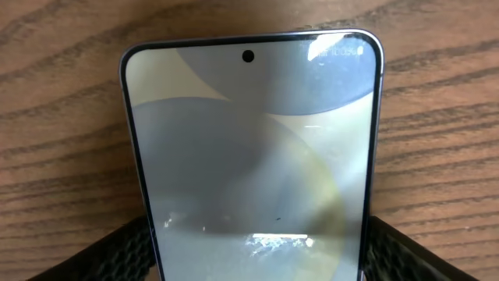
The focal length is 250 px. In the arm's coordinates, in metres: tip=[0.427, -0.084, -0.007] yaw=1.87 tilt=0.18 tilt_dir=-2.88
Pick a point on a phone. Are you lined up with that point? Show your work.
Phone: at (253, 106)
Where the gripper would land: (247, 230)
Error right in the picture ≈ 0.001 m
Error up in the picture ≈ 0.048 m
Picture right, in the arm's axes = (cos(yaw), sin(yaw)) = (cos(1.87), sin(1.87)) = (-0.295, 0.956)
Picture up, in the arm's axes = (-sin(yaw), cos(yaw)) = (-0.956, -0.295)
Move = error right × picture right + error up × picture up = 0.001 × (-0.295, 0.956) + 0.048 × (-0.956, -0.295) = (-0.046, -0.013) m
Target = tip + move = (0.427, -0.084) + (-0.046, -0.013) = (0.381, -0.097) m
Distance to move = √((-0.046)² + (-0.013)²) = 0.048 m
Lined up (within 0.02 m)? 0.048 ≥ 0.02, so no
